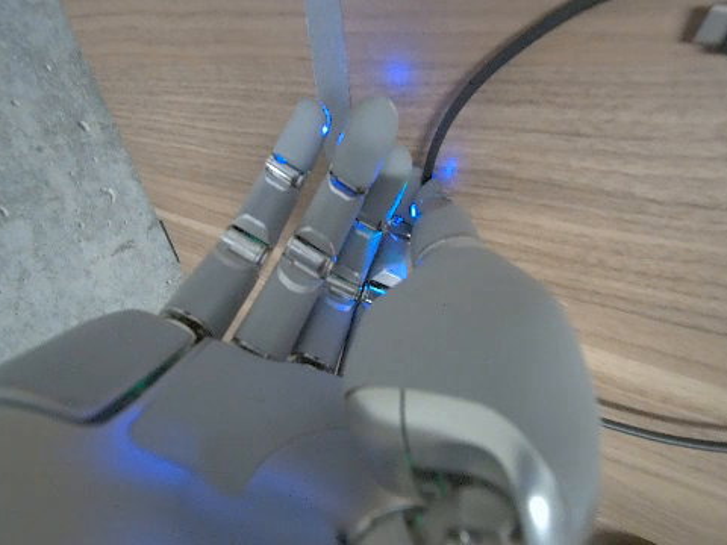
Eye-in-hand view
Tell me the distance from the viewpoint to the point at (591, 193). Answer in cm. A rough figure will do.
=> 12 centimetres
Is it the case that the point at (15, 324) lies farther from the camera than the point at (589, 288)?
=> yes
How far is the point at (476, 96) from where the picture was taken? Answer in cm. A rough figure will do.
=> 13 centimetres
Length of the straight line joining the point at (591, 193) and the point at (368, 55)? Answer in cm. A rough figure will do.
=> 10 centimetres
How far back from the lens is the point at (538, 156)? Answer in cm. A rough figure will do.
=> 13 centimetres
